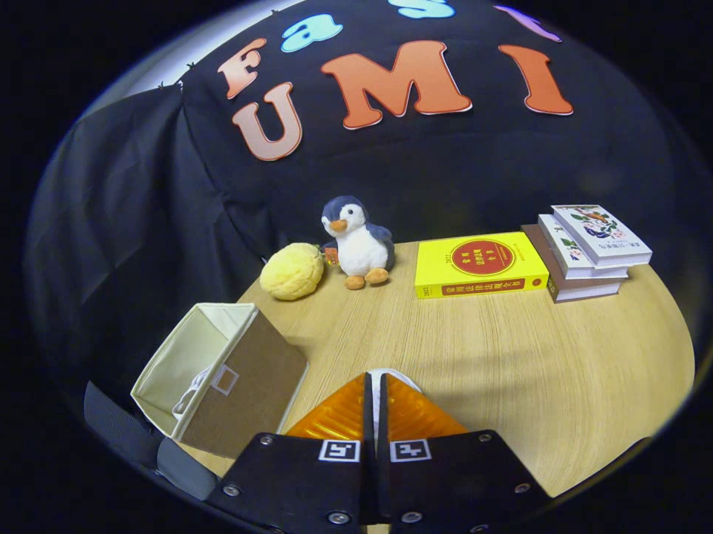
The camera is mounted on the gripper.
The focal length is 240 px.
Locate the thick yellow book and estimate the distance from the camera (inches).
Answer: 478,264, 16.8 inches
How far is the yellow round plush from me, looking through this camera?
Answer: 21.3 inches.
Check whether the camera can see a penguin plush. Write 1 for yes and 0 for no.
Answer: 1
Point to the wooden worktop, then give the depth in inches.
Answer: 545,356, 9.7 inches
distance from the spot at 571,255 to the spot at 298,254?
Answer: 22.8 inches.
